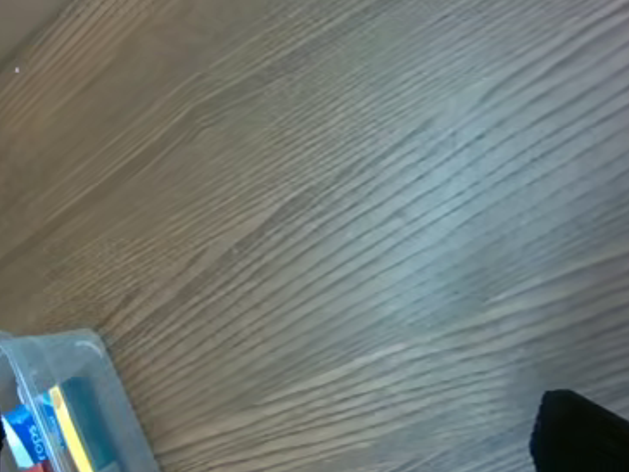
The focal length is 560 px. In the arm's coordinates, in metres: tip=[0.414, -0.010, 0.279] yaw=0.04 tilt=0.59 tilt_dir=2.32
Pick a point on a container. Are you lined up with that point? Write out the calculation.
Container: at (50, 370)
Spot straight below the gripper: (442, 274)
Offset right in the image ≈ -0.274 m
Offset up in the image ≈ -0.079 m
Image right, in the arm's axes = (cos(yaw), sin(yaw)) = (cos(0.04), sin(0.04)) = (0.999, 0.040)
Image up, in the arm's axes = (-sin(yaw), cos(yaw)) = (-0.040, 0.999)
Move = offset right × image right + offset up × image up = -0.274 × (0.999, 0.040) + (-0.079) × (-0.040, 0.999) = (-0.271, -0.090) m
Goal = tip + move = (0.414, -0.010) + (-0.271, -0.090) = (0.143, -0.100) m
Distance to move = √((-0.271)² + (-0.090)²) = 0.286 m
Lined up (within 0.02 m)? 0.286 ≥ 0.02, so no
